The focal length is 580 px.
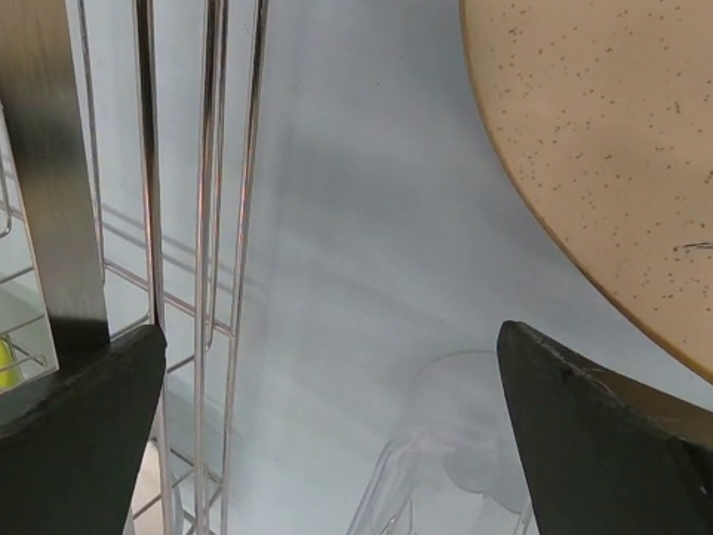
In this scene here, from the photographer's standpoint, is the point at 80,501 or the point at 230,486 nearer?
the point at 80,501

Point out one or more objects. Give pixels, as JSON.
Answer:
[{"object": "clear drinking glass", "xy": [442, 500]}]

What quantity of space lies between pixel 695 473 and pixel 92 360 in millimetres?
102

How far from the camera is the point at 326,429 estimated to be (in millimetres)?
271

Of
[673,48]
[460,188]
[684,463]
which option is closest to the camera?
[684,463]

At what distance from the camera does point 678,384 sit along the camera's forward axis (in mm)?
182

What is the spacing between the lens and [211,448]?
0.327m

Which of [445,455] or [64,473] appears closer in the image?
[64,473]

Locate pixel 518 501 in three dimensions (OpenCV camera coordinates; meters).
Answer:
(0.047, 0.069, 0.172)

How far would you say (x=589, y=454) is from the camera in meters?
0.098

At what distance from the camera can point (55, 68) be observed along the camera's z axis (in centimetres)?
9.1

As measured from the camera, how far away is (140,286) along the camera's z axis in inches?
11.10

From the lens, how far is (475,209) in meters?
0.184

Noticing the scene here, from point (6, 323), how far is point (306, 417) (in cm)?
22.6

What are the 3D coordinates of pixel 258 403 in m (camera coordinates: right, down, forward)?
(-0.048, 0.067, 0.285)

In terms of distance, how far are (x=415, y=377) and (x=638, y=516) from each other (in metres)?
0.148

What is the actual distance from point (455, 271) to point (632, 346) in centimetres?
5.9

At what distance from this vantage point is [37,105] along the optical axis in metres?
0.091
